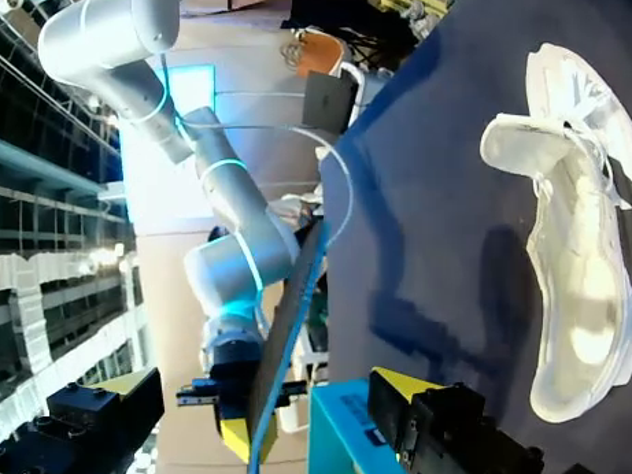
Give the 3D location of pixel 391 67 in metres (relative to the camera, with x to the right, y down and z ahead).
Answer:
(0.568, -1.174, 1.731)

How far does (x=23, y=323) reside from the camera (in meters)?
2.423

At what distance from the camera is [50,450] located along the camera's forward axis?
0.100 ft

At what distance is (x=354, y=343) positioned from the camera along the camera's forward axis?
0.735 meters

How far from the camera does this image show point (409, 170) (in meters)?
0.490

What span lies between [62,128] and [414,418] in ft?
20.483

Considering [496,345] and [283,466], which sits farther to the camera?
[283,466]

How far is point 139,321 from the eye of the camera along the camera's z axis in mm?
5603

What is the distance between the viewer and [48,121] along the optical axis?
318.1 cm

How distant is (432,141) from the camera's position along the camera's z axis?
41.5 centimetres

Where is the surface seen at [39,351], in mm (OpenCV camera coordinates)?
(-4105, 1669, 2594)

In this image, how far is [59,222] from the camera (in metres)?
3.737

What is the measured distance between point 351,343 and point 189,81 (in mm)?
1723

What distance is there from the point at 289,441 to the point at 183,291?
1605 mm

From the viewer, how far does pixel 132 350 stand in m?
5.493

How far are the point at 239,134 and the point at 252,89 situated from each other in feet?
1.167

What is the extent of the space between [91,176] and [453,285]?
664.2cm

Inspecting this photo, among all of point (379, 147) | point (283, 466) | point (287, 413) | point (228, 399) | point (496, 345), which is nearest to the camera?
point (228, 399)

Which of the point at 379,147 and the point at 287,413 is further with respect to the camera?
the point at 287,413

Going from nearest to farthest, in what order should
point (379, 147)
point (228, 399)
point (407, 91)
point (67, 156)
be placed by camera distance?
point (228, 399), point (407, 91), point (379, 147), point (67, 156)

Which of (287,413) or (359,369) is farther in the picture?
(287,413)

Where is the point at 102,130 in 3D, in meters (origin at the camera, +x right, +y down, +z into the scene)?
(-4.514, -2.498, 4.775)

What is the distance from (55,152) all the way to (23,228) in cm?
154.4
